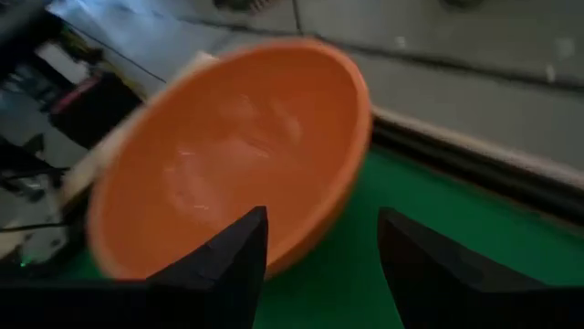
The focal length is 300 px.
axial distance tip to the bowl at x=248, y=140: 6.4 inches
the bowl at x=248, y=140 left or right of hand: left
